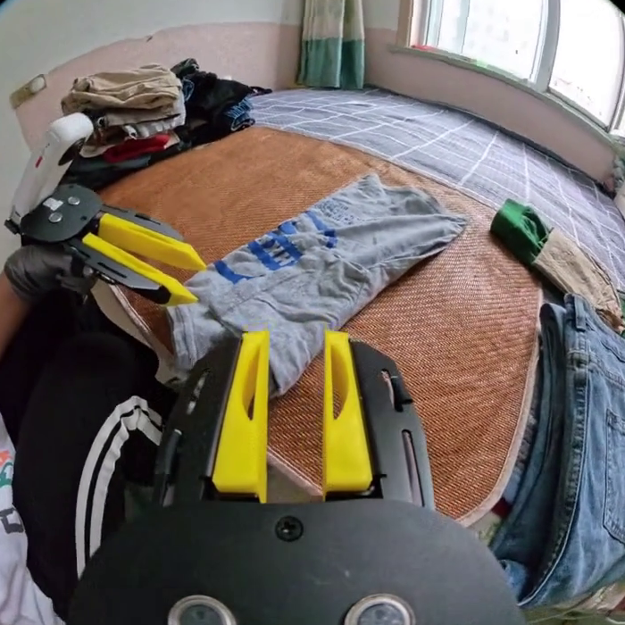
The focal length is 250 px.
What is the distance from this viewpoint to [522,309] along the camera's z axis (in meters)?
0.348

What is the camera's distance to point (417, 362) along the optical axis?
29.0 centimetres

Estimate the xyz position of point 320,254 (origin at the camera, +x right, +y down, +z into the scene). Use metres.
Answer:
(0.013, -0.085, 0.369)

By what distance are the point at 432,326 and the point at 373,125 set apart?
986 millimetres

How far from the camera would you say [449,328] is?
1.060ft

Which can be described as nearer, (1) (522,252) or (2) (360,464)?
(2) (360,464)

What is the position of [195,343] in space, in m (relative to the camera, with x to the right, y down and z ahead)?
(-0.142, 0.035, 0.283)

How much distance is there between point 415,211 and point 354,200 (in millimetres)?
127

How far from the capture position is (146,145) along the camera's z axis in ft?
1.896

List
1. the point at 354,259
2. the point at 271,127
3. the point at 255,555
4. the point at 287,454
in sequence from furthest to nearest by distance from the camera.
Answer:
1. the point at 271,127
2. the point at 354,259
3. the point at 287,454
4. the point at 255,555

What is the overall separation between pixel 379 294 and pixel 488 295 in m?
0.201

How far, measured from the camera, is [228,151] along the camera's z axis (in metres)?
0.668

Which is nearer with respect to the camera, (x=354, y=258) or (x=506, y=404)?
(x=506, y=404)

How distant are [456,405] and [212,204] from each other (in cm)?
55.7

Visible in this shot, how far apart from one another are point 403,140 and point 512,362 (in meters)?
0.877

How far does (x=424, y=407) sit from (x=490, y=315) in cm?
20.1

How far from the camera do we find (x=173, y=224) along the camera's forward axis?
1.444 ft

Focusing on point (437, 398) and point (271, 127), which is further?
point (271, 127)

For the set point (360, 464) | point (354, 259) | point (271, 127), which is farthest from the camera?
point (271, 127)

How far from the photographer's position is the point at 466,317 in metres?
0.334

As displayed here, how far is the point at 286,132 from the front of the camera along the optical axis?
2.514 feet

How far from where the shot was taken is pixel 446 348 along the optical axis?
30.4cm

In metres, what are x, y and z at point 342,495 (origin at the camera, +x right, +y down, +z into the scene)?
(0.008, 0.049, 0.056)
